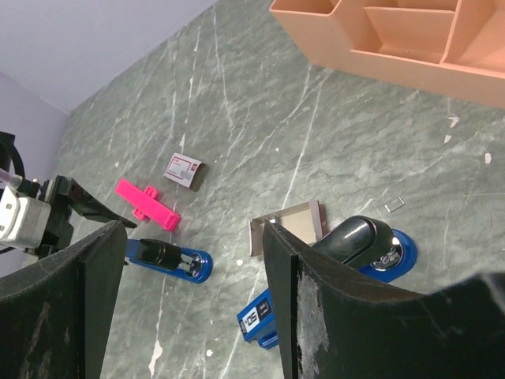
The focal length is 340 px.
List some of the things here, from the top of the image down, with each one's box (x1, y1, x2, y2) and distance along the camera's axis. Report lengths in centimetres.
small cardboard box: [164, 153, 208, 192], 45.9 cm
pink plastic part: [115, 179, 181, 231], 48.7 cm
small cardboard box: [248, 201, 326, 257], 32.6 cm

